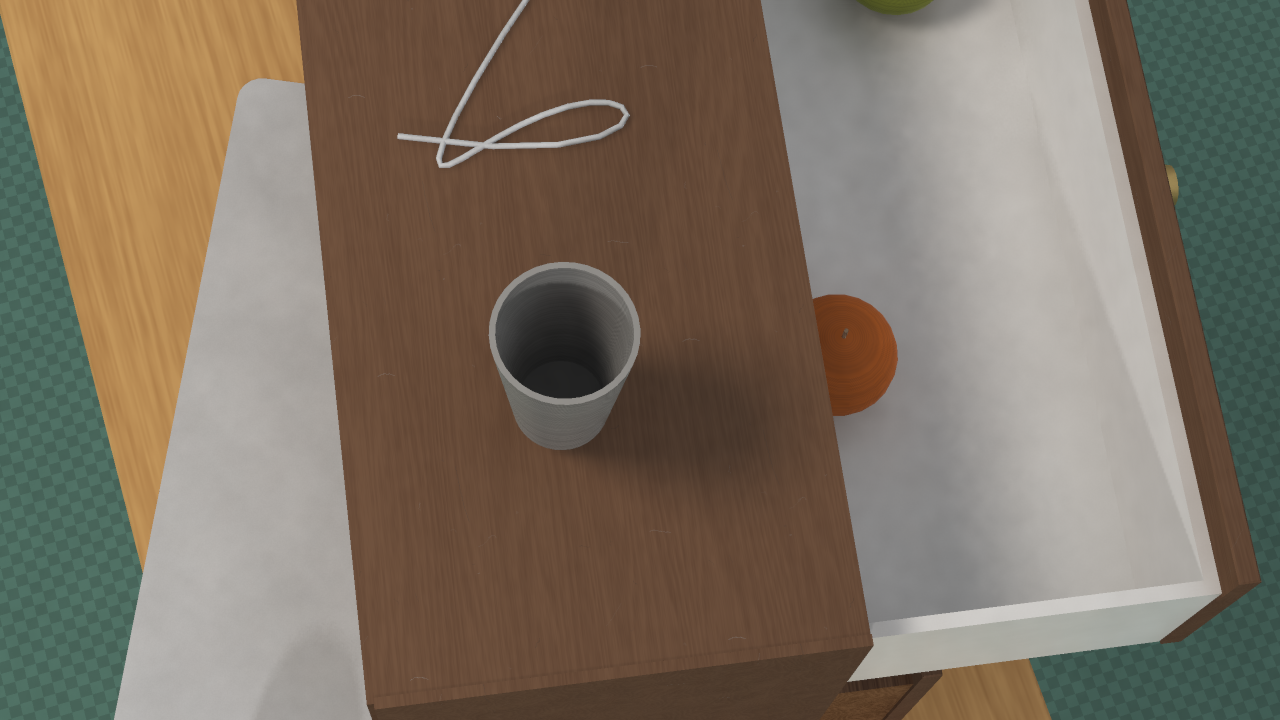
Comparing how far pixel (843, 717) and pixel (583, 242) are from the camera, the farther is pixel (843, 717).
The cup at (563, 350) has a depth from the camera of 1.14m.
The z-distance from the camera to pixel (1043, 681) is 2.37m.
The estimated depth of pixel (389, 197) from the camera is 1.18m.
